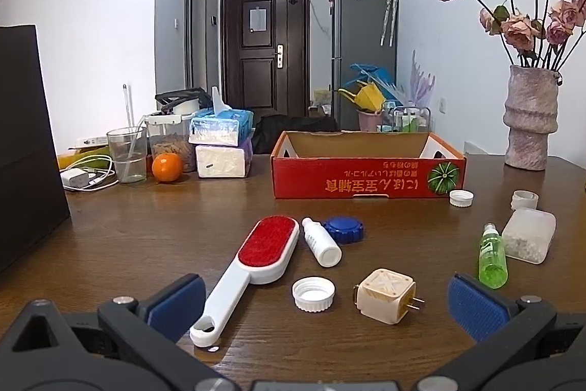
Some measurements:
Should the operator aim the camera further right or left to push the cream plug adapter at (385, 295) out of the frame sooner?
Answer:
left
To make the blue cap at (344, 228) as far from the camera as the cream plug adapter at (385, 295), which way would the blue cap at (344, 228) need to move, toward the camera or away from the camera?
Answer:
toward the camera
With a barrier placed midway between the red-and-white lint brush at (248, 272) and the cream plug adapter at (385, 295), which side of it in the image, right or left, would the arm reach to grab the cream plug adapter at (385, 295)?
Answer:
right
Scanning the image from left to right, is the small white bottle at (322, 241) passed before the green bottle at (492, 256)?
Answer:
yes
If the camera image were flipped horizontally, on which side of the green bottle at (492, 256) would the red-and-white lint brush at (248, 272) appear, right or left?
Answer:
right
